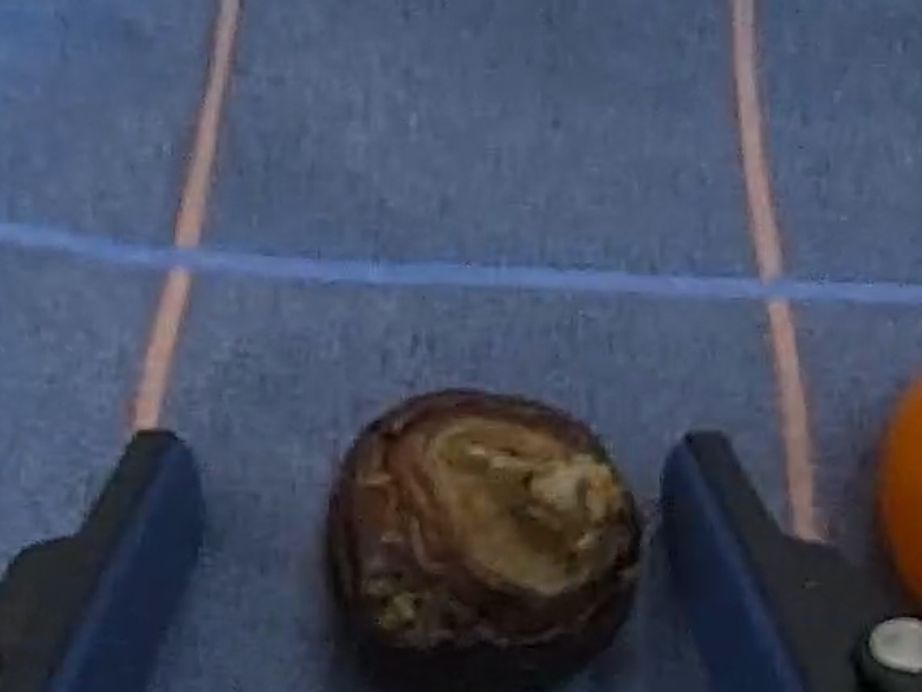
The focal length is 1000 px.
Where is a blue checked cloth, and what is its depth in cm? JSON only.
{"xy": [462, 0], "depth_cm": 16.9}
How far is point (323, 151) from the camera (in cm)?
15.7
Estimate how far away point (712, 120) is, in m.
0.160
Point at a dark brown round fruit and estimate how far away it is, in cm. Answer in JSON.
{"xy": [482, 563], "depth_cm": 9.8}
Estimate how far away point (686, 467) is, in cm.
11.0
